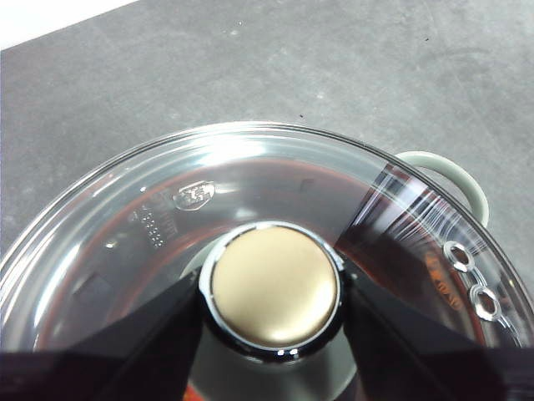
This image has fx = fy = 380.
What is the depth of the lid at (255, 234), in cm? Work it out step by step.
True size: about 20.3 cm
Endpoints: (20, 237), (486, 233)
Size in pixels = sqrt((486 - 20)^2 + (237 - 233)^2) = 466 px
Distance = focal length * true size / size in pixels = 380 * 20.3 / 466 = 16.6 cm
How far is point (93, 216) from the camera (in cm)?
17.2
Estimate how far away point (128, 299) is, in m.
0.174
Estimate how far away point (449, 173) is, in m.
0.238
